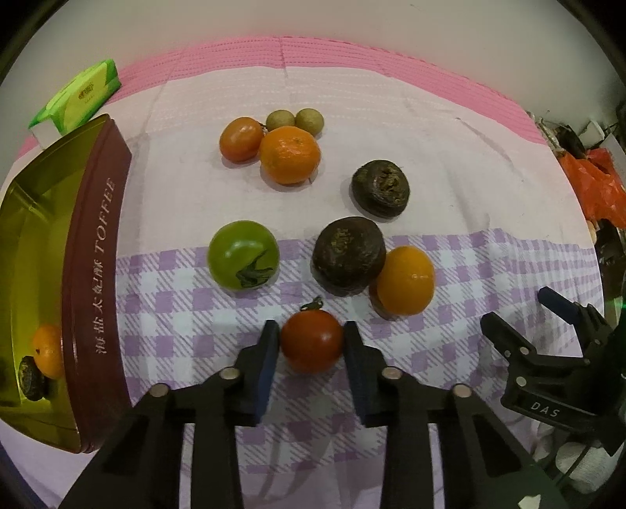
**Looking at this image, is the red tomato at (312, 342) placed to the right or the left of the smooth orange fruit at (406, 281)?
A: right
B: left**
B

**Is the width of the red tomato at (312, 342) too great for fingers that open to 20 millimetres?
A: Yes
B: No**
A

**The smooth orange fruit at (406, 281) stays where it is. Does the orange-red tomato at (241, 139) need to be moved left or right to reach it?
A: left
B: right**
B

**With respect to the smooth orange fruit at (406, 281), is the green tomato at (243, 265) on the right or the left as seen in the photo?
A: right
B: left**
B

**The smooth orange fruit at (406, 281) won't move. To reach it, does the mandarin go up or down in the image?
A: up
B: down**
B

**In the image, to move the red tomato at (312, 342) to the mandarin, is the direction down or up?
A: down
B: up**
B

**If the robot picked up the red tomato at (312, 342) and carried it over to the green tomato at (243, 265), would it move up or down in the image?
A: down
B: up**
B

